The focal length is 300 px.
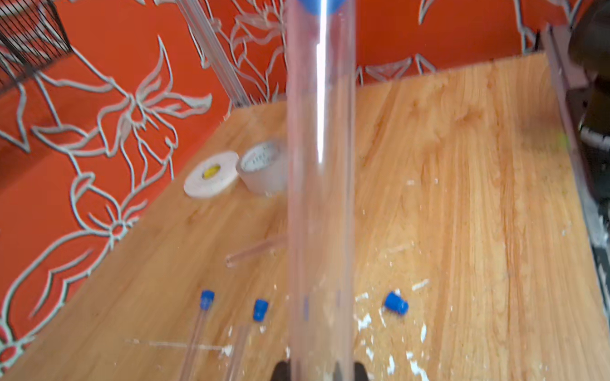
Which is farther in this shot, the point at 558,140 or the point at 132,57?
the point at 132,57

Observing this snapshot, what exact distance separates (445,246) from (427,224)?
3.7cm

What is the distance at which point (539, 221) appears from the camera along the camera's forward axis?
29.5cm

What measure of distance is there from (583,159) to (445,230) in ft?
0.568

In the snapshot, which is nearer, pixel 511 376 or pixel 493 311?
pixel 511 376

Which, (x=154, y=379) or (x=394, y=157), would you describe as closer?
(x=154, y=379)

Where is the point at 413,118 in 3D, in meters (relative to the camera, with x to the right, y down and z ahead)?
(0.184, -0.112, 0.506)

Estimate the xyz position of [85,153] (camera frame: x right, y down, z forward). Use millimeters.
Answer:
(-401, -61, 599)

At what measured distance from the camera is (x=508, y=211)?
1.040 ft

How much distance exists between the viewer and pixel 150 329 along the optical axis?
411 mm

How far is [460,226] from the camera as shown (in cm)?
32.9

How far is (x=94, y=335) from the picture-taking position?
44.5 centimetres

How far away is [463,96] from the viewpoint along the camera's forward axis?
495mm

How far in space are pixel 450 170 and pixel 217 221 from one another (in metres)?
0.369

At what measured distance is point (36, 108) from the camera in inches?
21.36

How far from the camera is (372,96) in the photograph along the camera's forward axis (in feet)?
2.004

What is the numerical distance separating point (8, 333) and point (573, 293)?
0.744 m

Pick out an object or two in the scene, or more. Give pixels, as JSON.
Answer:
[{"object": "stoppered tube", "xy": [321, 180]}]
